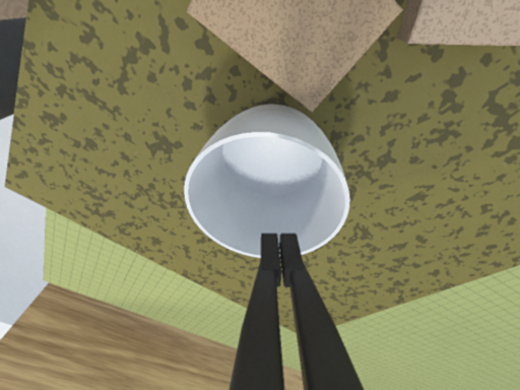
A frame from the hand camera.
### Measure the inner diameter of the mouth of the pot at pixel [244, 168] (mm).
101

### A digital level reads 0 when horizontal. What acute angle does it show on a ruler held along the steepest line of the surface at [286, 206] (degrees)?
78

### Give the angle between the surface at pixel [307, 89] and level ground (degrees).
0

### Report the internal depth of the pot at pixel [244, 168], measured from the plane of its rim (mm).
65

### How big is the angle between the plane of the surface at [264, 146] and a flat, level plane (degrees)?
0

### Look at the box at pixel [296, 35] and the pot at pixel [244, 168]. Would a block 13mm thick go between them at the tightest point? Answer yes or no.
no

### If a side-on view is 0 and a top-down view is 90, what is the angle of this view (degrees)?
50

